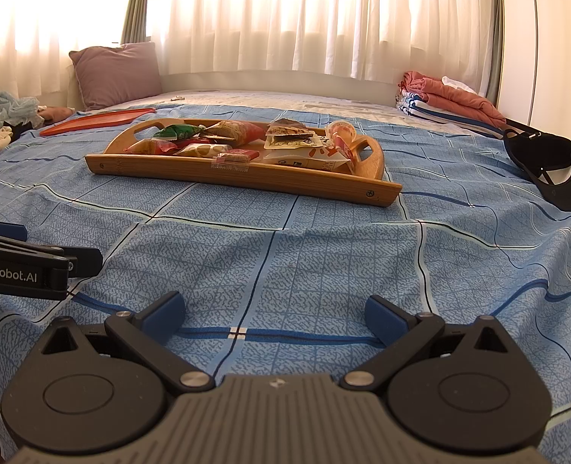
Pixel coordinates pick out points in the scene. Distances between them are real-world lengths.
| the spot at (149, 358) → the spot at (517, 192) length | 53.2 centimeters |
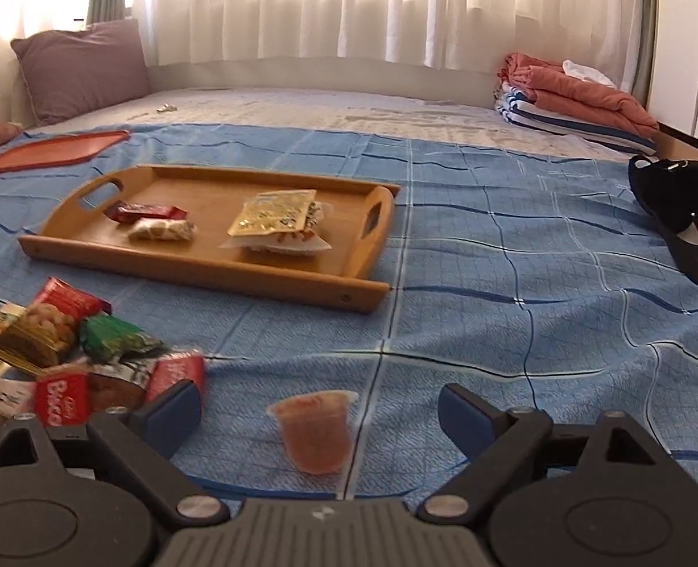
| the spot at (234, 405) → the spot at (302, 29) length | 167.1 centimeters |
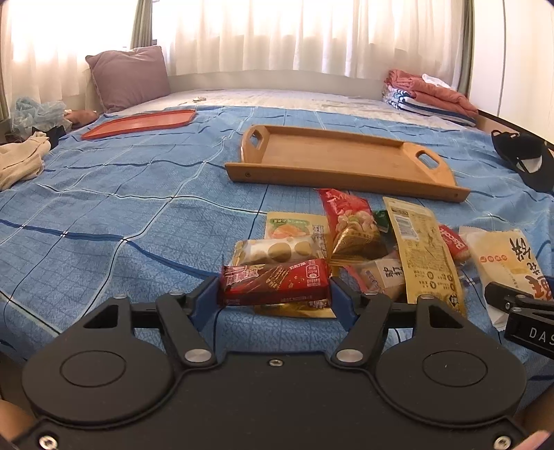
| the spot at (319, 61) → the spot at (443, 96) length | 81.9 centimeters |
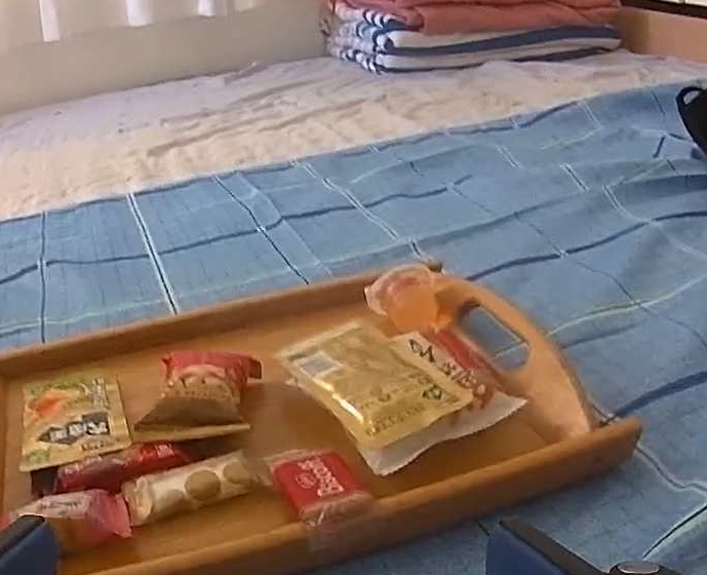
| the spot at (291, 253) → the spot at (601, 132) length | 47.1 centimeters |
